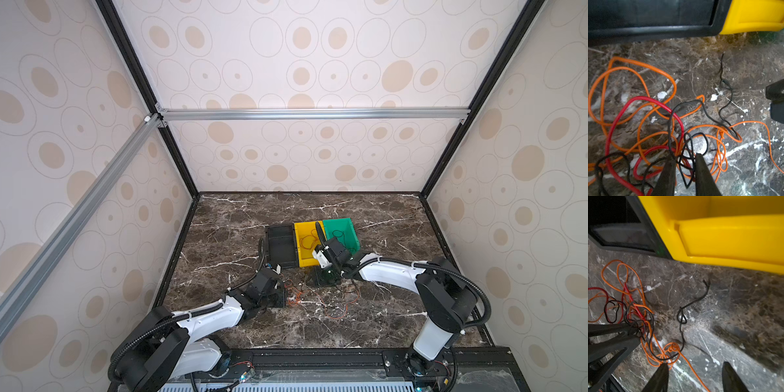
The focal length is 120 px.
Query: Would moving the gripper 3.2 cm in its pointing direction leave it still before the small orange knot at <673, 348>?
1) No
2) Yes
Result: 2
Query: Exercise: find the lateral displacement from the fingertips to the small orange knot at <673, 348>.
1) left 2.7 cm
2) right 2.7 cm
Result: 1
